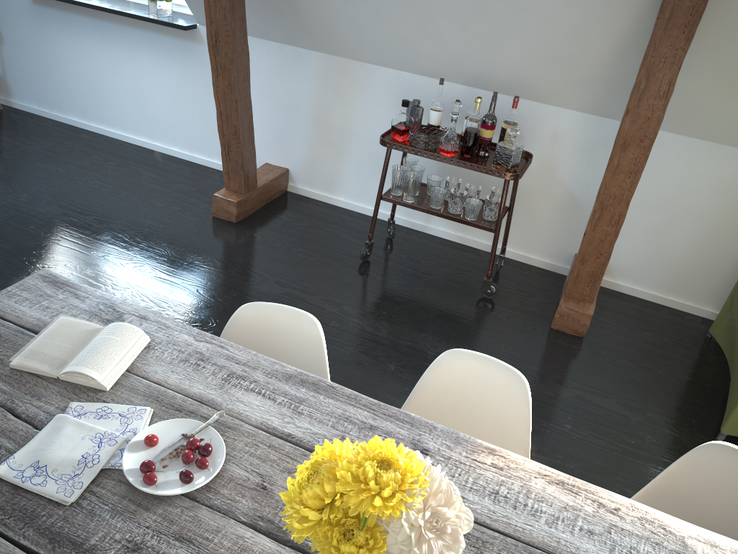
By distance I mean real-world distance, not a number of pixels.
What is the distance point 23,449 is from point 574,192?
3.06 m

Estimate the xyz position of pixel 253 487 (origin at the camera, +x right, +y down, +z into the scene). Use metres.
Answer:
(-0.24, 0.43, 1.30)

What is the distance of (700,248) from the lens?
3.45m

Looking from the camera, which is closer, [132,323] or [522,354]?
[132,323]

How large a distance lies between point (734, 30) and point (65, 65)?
14.1 ft

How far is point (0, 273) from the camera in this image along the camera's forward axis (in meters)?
3.16

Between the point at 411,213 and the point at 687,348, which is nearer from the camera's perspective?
the point at 687,348

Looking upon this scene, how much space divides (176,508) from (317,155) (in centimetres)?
318

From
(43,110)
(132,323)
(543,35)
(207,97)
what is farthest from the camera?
(43,110)

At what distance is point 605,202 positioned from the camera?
294 cm

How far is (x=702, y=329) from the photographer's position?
11.5 feet

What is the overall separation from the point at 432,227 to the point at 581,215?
0.91 metres

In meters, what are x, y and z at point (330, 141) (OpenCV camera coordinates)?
(-0.25, -0.87, 4.07)

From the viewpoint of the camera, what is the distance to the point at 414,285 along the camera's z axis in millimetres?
3524

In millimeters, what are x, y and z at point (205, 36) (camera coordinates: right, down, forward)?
(-1053, -1544, 4107)

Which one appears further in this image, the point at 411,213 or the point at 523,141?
the point at 411,213

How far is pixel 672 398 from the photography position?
9.68 ft

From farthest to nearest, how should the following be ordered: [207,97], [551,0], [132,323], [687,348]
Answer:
[207,97]
[687,348]
[551,0]
[132,323]

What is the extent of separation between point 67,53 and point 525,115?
333 cm

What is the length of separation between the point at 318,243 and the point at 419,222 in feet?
2.30

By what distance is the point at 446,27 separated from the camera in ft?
10.5

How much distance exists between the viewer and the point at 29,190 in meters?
3.93

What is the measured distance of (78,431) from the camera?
4.44 feet
